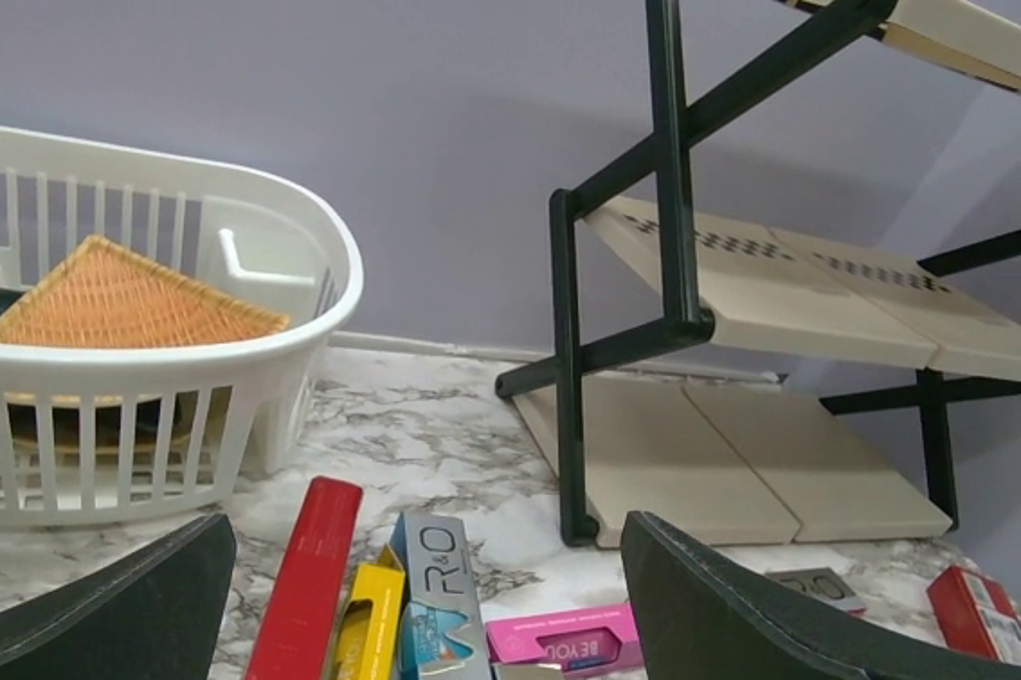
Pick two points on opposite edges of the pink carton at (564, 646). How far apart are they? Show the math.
Actual size ≈ 4.7 cm
Opposite edges: (560, 612), (569, 678)
Size in the image = sqrt((569 - 560)^2 + (678 - 612)^2) = 67 px
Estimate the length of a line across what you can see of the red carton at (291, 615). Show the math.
Actual size ≈ 4.0 cm
Opposite edges: (267, 609), (333, 626)
Size in the image = sqrt((333 - 267)^2 + (626 - 609)^2) = 68 px
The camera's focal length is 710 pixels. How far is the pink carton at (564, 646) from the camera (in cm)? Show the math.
Distance = focal length * actual size / size in the image = 710 * 4.7 / 67 = 49.8 cm
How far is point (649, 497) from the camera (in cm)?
65.1
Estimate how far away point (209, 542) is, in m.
0.135
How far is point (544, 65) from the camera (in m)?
0.676
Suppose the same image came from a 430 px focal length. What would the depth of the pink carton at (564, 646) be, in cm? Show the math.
Distance = focal length * actual size / size in the image = 430 * 4.7 / 67 = 30.2 cm
